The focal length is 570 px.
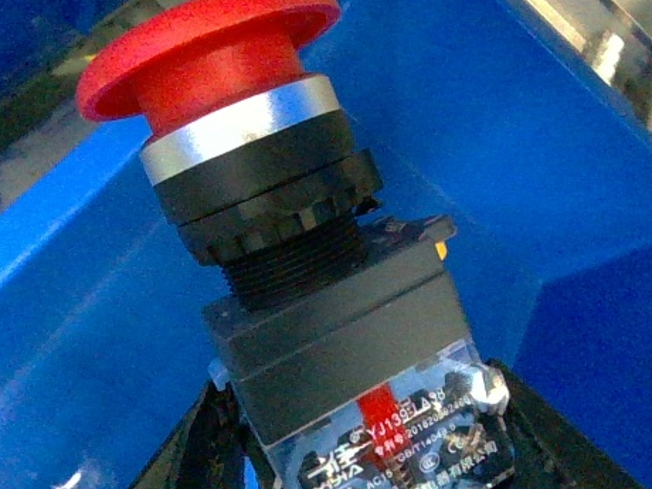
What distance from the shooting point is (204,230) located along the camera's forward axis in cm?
7.7

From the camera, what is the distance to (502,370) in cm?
9.2

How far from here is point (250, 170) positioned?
0.241ft

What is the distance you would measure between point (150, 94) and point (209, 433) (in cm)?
4.7

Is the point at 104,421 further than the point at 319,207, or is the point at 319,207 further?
the point at 104,421

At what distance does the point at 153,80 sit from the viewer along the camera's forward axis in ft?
0.249

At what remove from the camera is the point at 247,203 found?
74 millimetres

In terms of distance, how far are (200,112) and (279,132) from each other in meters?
0.011

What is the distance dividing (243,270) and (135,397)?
28.2 cm

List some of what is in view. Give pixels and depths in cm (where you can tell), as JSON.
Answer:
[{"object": "red button", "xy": [233, 65], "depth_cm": 7.6}, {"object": "box", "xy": [569, 193]}]

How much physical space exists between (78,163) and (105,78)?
145mm

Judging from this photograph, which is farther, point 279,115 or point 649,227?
point 649,227

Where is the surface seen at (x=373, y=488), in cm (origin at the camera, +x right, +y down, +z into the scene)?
(0.7, 3.5, 7.9)

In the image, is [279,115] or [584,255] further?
[584,255]

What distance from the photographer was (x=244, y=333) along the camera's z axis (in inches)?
2.98

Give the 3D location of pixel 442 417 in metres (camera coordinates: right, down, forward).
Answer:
(0.017, 0.025, 0.083)

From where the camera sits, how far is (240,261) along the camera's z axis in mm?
80

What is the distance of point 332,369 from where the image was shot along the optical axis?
78 mm
